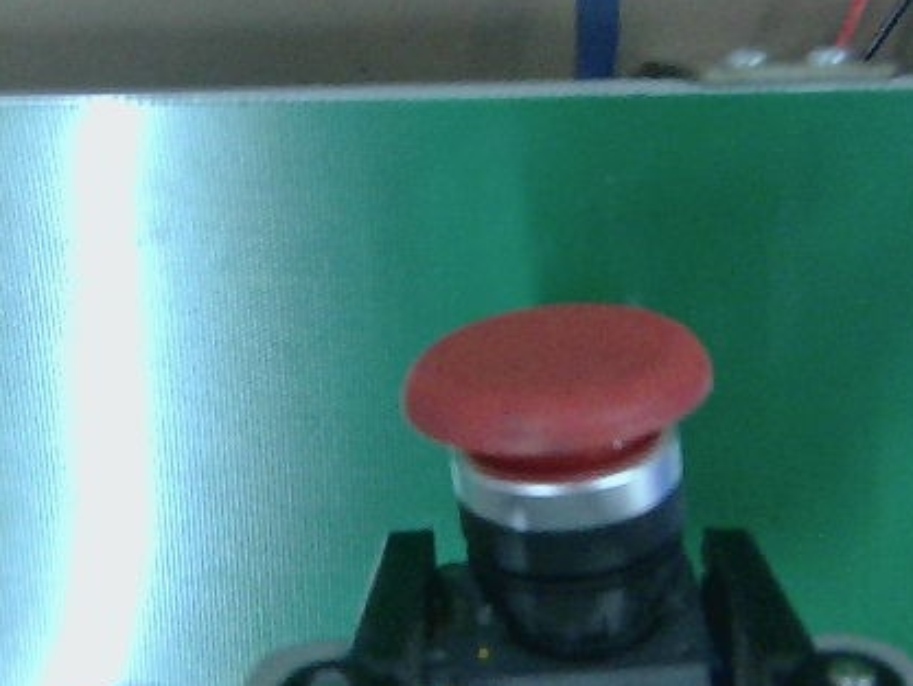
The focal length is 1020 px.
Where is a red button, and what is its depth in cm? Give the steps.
Location: (557, 391)
Edge pixels: (406, 391), (708, 391)
Size in pixels = 708 - 406 = 302 px
Real size ~ 4.1 cm
Depth = focal length * real size / size in pixels = 1020 * 4.1 / 302 = 13.8 cm
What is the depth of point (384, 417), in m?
0.191
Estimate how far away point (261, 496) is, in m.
0.195
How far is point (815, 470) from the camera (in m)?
0.188
